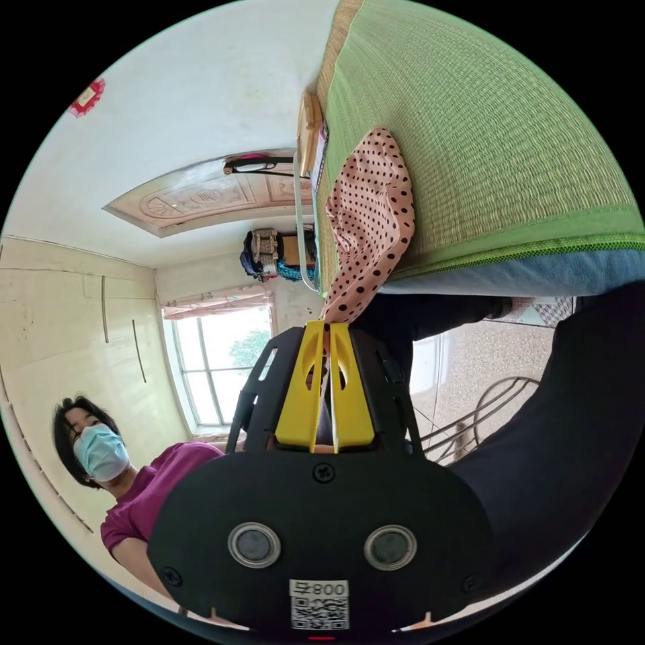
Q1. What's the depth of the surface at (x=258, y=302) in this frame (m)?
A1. 2.90 metres

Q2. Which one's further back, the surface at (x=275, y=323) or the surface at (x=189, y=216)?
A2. The surface at (x=275, y=323)

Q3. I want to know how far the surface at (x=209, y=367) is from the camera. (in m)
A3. 3.19 metres

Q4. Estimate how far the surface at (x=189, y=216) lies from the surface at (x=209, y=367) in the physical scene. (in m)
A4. 2.68 metres

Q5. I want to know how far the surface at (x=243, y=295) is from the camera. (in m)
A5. 2.82 metres

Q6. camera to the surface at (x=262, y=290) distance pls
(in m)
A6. 2.87 metres

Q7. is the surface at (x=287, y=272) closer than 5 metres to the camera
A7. Yes

